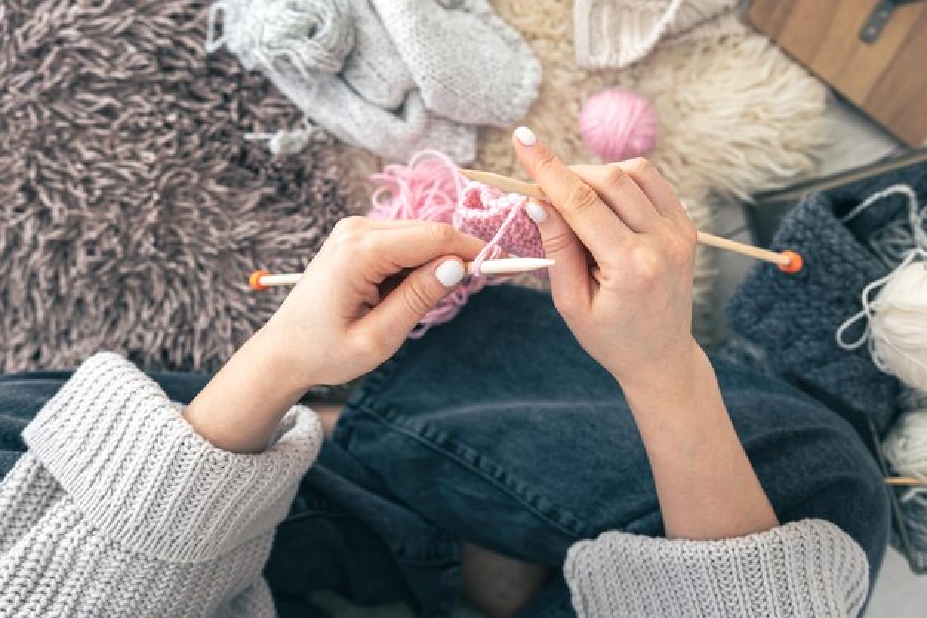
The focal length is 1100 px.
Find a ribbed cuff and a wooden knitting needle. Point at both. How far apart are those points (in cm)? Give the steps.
Ribbed cuff: pixel (163, 464), depth ≈ 71.2 cm
Wooden knitting needle: pixel (711, 240), depth ≈ 72.7 cm
Offset in the image plane ≈ 38.6 cm
Depth offset = 72.7 - 71.2 = 1.5 cm
Straight-line distance = √(offset in the image plane² + depth offset²) = √(38.6² + 1.5²) = 38.6 cm
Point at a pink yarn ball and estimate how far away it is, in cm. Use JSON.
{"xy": [618, 125], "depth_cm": 92.7}
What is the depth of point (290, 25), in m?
0.875
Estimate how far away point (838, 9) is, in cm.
94.0
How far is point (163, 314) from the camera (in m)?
0.920
